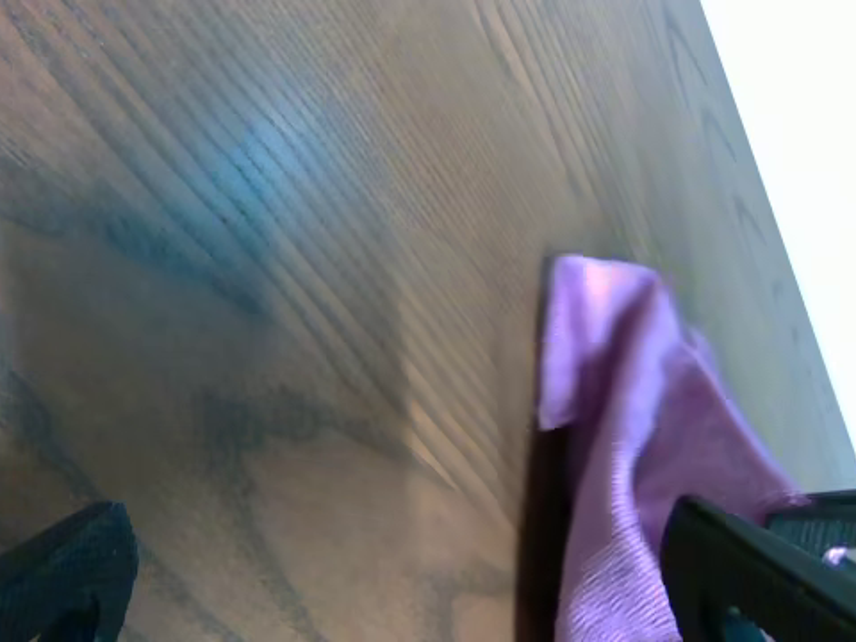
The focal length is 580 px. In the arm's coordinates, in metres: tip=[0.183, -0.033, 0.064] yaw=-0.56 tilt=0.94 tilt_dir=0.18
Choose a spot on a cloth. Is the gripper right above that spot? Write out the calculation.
Cloth: at (666, 443)
Spot straight below the gripper: (168, 475)
Gap right in the picture ≈ 0.219 m
Gap up in the picture ≈ -0.002 m
Picture right, in the arm's axes = (cos(yaw), sin(yaw)) = (cos(-0.56), sin(-0.56)) = (0.847, -0.531)
Picture up, in the arm's axes = (-sin(yaw), cos(yaw)) = (0.531, 0.847)
Move = gap right * picture right + gap up * picture up = 0.219 * (0.847, -0.531) + (-0.002) * (0.531, 0.847) = (0.184, -0.118) m
New position = tip + move = (0.183, -0.033) + (0.184, -0.118) = (0.367, -0.151) m
Distance to move = sqrt(0.184^2 + (-0.118)^2) = 0.219 m
Lined up (within 0.02 m)? 0.219 >= 0.02, so no
